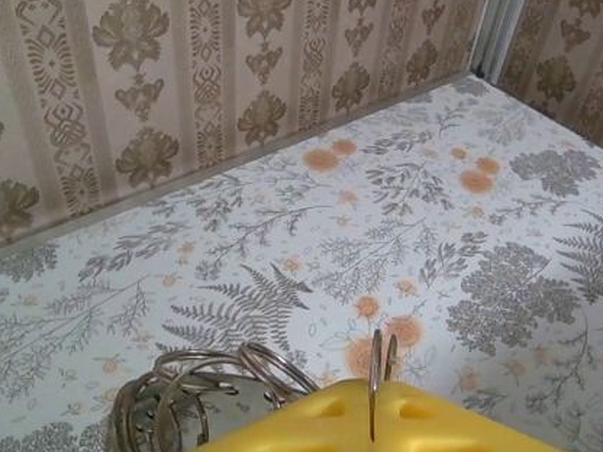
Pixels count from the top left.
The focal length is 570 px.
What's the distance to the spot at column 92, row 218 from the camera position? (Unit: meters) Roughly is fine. 0.57 m
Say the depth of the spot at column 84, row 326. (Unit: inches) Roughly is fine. 18 in
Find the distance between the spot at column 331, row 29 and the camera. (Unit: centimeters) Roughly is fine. 65 cm
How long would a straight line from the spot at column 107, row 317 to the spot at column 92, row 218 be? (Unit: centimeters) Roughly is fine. 13 cm
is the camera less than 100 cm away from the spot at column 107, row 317 yes
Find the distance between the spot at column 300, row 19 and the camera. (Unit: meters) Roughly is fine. 0.61 m
